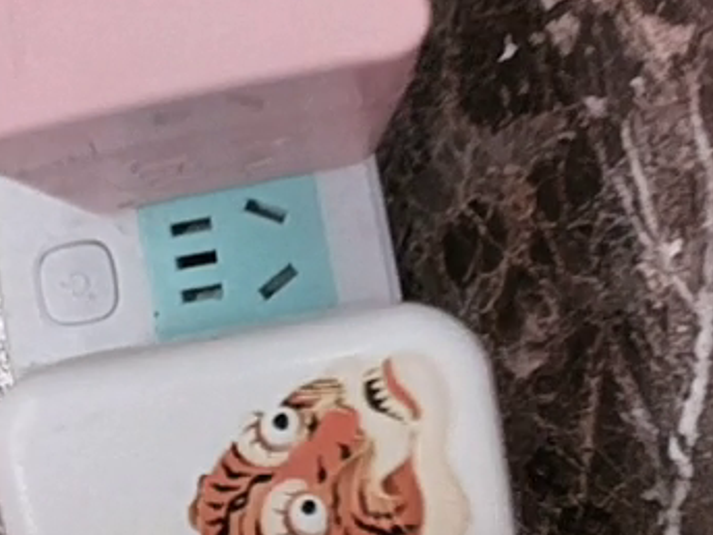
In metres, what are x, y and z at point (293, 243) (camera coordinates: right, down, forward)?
(-0.012, -0.004, 0.130)

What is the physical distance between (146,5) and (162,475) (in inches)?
1.96

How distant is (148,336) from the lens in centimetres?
12.7

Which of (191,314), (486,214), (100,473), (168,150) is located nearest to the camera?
(100,473)

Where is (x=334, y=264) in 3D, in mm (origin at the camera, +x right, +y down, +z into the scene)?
(-4, -1, 130)

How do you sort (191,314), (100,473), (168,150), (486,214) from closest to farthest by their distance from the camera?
(100,473) < (168,150) < (191,314) < (486,214)

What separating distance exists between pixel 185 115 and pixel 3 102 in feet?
0.07

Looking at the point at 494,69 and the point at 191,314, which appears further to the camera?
the point at 494,69

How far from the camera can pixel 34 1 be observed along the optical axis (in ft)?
0.23

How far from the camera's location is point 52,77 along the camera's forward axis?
7.0 cm

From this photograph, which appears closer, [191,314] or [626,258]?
[191,314]

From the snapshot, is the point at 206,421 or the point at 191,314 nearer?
the point at 206,421

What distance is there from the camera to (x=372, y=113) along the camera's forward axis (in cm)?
9.5

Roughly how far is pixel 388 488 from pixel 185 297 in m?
0.07

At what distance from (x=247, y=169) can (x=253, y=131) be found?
0.072 feet

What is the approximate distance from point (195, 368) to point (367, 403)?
1.8 cm

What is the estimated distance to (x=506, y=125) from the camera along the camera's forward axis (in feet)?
0.54

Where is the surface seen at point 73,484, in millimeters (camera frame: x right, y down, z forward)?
(-30, 23, 69)

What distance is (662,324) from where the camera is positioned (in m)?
0.16

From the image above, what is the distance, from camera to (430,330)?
73 mm

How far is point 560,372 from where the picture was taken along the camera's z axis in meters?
0.16

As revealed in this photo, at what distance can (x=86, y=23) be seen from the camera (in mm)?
70

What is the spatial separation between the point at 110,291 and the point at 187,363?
0.208 feet
